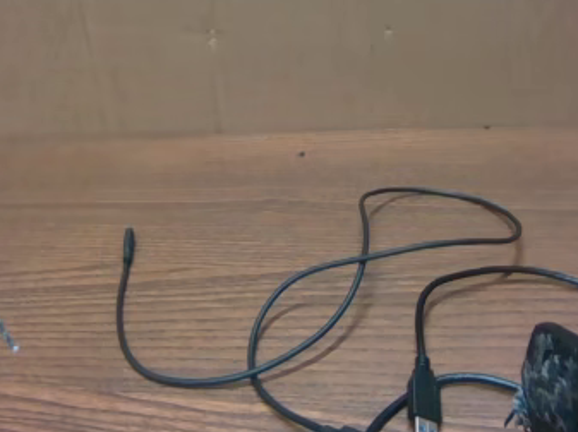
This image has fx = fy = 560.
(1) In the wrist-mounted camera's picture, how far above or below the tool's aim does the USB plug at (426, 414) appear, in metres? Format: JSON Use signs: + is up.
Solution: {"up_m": -0.170}
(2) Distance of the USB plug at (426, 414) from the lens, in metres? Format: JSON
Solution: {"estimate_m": 0.281}
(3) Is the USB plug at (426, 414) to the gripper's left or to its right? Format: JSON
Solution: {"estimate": "right"}
